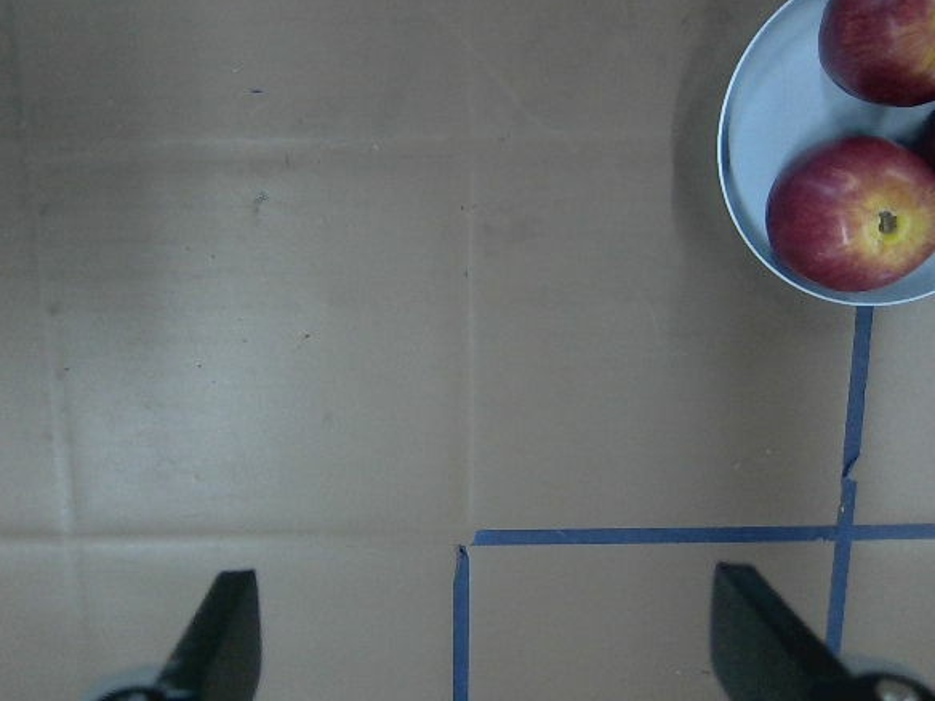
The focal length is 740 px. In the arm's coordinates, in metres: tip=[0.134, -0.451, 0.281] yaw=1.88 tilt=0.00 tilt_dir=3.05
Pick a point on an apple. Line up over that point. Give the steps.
Apple: pixel (850, 205)
Going straight down, the gripper lands at: (450, 368)
Offset right in the picture: about 0.194 m
Offset up in the picture: about 0.087 m
Picture right, in the arm's axes = (cos(yaw), sin(yaw)) = (cos(1.88), sin(1.88)) = (-0.304, 0.953)
Picture up, in the arm's axes = (-sin(yaw), cos(yaw)) = (-0.953, -0.304)
Move = offset right * picture right + offset up * picture up = 0.194 * (-0.304, 0.953) + 0.087 * (-0.953, -0.304) = (-0.142, 0.158) m
Goal = tip + move = (0.134, -0.451) + (-0.142, 0.158) = (-0.008, -0.293) m
Distance to move = sqrt((-0.142)^2 + 0.158^2) = 0.212 m
Lined up before moving (within 0.02 m)? 0.212 >= 0.02, so no
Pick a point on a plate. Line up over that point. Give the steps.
Plate: pixel (783, 108)
Going straight down, the gripper lands at: (450, 368)
Offset right in the picture: about 0.188 m
Offset up in the picture: about 0.144 m
Picture right, in the arm's axes = (cos(yaw), sin(yaw)) = (cos(1.88), sin(1.88)) = (-0.304, 0.953)
Picture up, in the arm's axes = (-sin(yaw), cos(yaw)) = (-0.953, -0.304)
Move = offset right * picture right + offset up * picture up = 0.188 * (-0.304, 0.953) + 0.144 * (-0.953, -0.304) = (-0.194, 0.135) m
Goal = tip + move = (0.134, -0.451) + (-0.194, 0.135) = (-0.060, -0.316) m
Distance to move = sqrt((-0.194)^2 + 0.135^2) = 0.236 m
Lined up before moving (within 0.02 m)? 0.236 >= 0.02, so no
